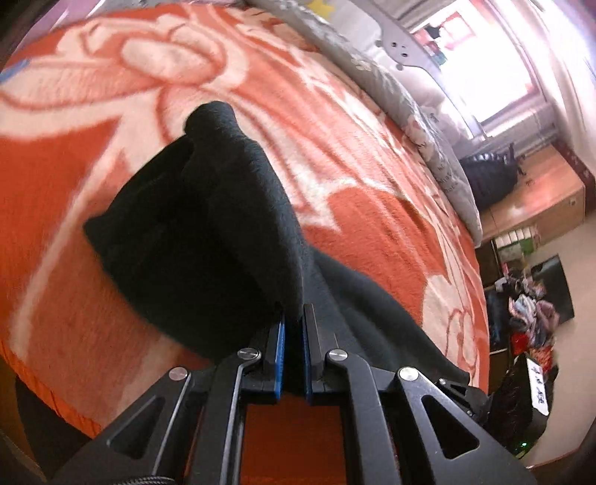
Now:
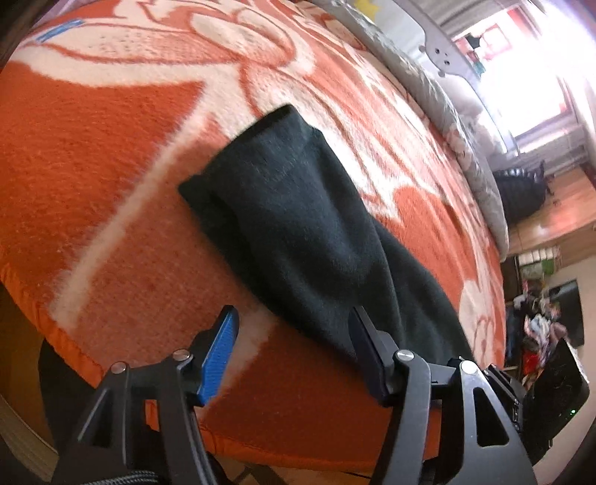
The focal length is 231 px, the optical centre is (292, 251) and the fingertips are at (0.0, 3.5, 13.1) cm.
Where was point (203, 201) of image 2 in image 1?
[104, 240]
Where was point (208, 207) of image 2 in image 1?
[109, 245]
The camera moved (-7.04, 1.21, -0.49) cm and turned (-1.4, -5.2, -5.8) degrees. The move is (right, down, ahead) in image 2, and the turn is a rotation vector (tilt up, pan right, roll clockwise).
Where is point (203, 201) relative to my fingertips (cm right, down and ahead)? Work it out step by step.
Match in image 1: (104, 240)
Lens distortion: too large to triangulate
Depth ~ 14.7 cm
Right of the camera ~ -6.1 cm
Down from the camera ~ -3.4 cm
From the fingertips = (right, down, depth) - fingertips = (-6.1, -3.4, 14.7) - (0.0, 3.5, 13.1) = (-6.1, -6.9, 1.6) cm
Between the fingers? no
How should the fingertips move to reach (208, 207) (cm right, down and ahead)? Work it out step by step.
Match in image 1: (109, 245)
Lens distortion: too large to triangulate
Depth ~ 14.8 cm
Right of the camera ~ -5.7 cm
Down from the camera ~ -3.0 cm
From the fingertips = (right, down, depth) - fingertips = (-5.7, -3.0, 14.8) - (0.0, 3.5, 13.1) = (-5.7, -6.5, 1.7) cm
Between the fingers? no
